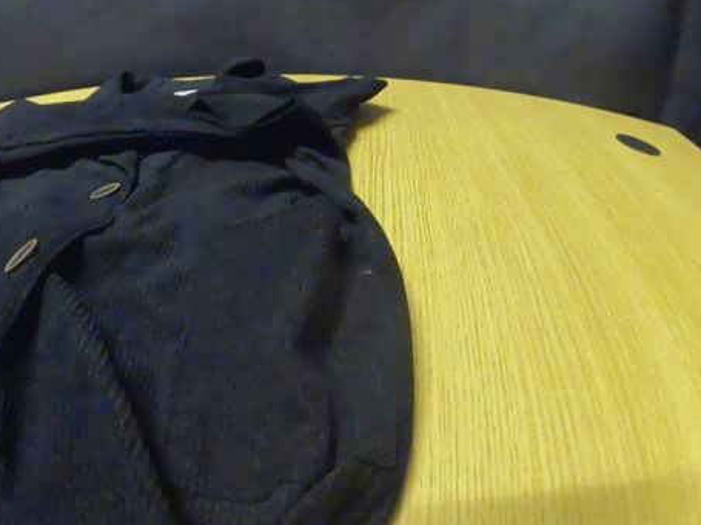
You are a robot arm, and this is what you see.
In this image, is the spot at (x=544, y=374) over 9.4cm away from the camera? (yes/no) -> yes
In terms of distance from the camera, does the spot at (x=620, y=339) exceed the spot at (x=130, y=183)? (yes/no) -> no
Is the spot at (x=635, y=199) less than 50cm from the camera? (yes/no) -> yes
